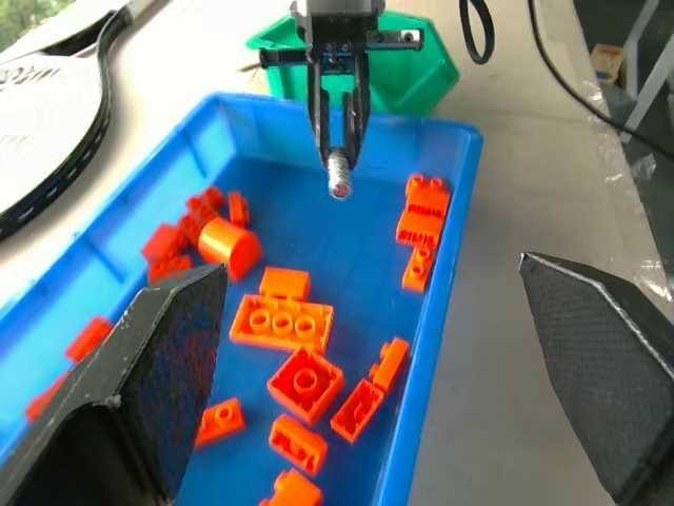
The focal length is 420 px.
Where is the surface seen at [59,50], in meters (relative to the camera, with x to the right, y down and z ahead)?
(-0.387, -0.285, 0.568)

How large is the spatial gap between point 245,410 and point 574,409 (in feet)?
0.63

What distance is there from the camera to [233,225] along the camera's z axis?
313 millimetres

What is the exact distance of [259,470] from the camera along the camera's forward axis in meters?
0.21

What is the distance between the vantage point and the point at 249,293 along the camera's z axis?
0.935 feet

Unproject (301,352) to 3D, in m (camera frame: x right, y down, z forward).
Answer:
(-0.020, 0.055, 0.234)

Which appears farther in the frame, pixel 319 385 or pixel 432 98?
pixel 432 98

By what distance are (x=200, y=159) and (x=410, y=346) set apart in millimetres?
226

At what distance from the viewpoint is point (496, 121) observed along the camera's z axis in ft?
1.19

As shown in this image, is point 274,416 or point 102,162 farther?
point 102,162

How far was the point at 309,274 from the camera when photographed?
290 millimetres

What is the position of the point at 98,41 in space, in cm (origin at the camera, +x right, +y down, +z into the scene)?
(-32.3, -28.8, 55.2)

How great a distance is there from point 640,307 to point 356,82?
23.3 cm

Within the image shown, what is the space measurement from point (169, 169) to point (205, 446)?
0.20m

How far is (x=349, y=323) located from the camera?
0.26 meters

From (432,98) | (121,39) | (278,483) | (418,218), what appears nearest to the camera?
(278,483)

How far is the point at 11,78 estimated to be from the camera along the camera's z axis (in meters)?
0.53

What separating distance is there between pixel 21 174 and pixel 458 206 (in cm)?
41.6

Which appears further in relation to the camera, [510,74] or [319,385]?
[510,74]

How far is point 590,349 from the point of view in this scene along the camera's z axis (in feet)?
0.24

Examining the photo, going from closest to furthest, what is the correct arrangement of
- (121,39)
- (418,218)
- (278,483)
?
(278,483), (418,218), (121,39)

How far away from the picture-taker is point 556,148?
34.5 centimetres

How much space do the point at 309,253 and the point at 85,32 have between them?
1.773 feet
